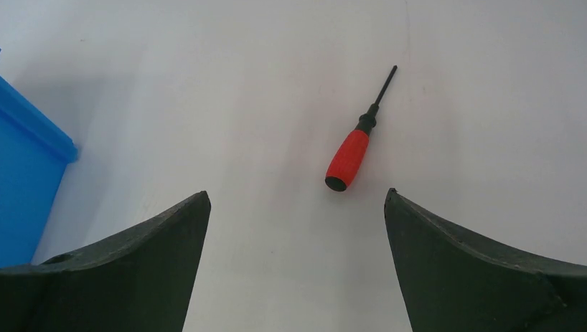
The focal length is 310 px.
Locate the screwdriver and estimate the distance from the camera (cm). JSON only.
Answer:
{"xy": [349, 157], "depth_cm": 25.1}

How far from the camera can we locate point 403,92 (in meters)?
0.313

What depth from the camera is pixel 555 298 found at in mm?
50

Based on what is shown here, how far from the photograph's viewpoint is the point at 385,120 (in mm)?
297

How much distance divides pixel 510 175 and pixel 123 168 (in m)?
0.347

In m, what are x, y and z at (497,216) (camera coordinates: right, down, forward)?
(0.158, 0.039, 0.235)

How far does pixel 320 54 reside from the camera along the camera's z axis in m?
0.359

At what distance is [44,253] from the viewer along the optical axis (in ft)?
0.854

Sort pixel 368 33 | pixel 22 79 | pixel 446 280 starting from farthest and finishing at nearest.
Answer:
pixel 22 79, pixel 368 33, pixel 446 280

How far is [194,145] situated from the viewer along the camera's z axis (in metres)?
0.305

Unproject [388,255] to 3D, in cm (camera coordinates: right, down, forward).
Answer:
(7.1, 6.6, 22.8)

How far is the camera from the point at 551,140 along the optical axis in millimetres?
266

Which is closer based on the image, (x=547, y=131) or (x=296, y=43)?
(x=547, y=131)

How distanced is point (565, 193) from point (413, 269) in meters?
0.216

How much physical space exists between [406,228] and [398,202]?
0.013 m

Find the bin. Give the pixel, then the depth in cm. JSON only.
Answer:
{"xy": [21, 166], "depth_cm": 25.7}

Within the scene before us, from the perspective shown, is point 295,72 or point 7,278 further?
point 295,72

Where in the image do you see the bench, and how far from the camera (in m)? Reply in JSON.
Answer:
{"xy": [207, 79], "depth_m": 0.356}

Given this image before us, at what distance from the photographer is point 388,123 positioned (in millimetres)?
294

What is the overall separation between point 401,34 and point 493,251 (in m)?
0.345
